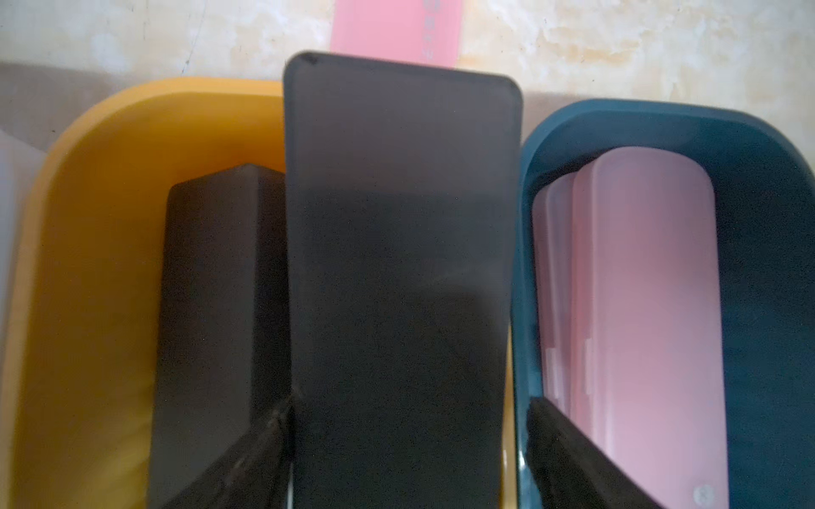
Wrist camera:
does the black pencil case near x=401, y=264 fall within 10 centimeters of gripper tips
Yes.

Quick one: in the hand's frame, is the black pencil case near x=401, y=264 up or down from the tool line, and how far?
Up: 0.05 meters.

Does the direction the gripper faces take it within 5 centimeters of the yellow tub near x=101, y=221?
No.

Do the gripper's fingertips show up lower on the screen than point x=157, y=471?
No.

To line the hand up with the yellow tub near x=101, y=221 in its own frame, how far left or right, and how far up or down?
Left: 0.12 meters and up: 0.05 meters.

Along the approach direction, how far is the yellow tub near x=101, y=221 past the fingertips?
About 0.04 meters.

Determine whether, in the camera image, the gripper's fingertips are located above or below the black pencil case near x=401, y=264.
Below.

